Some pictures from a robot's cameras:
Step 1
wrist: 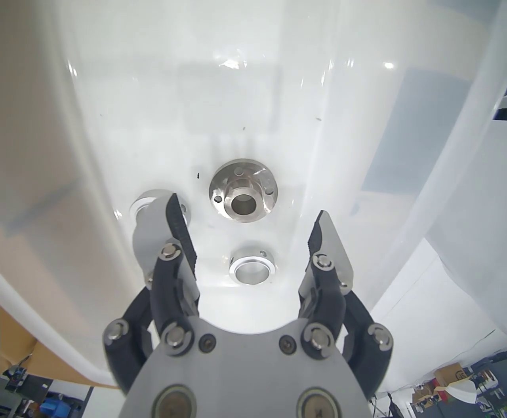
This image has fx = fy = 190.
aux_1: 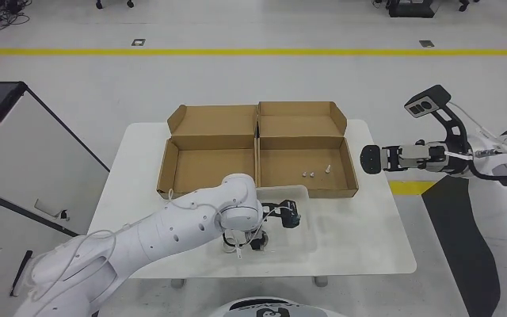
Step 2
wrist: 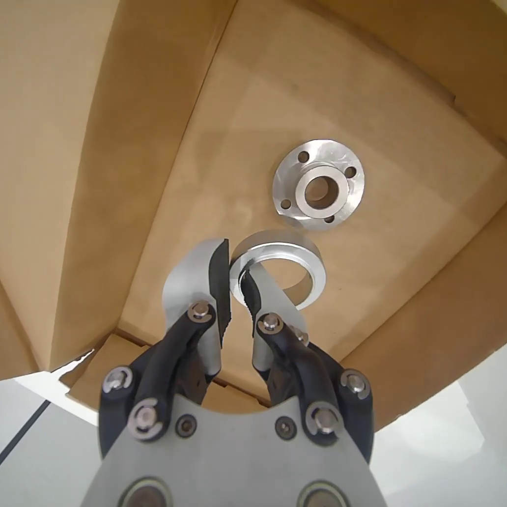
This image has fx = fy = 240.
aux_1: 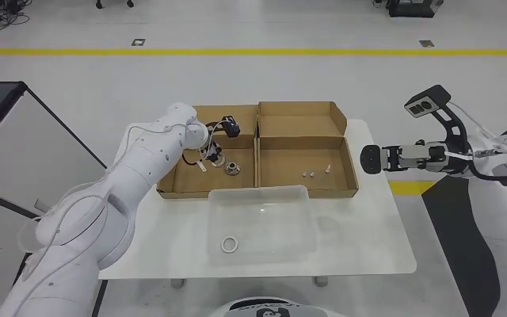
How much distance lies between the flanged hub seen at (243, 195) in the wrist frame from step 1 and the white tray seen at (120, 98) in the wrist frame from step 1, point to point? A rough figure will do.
11 cm

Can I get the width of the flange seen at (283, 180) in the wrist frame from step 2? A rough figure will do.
6 cm

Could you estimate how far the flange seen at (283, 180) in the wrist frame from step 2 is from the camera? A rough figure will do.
15 cm

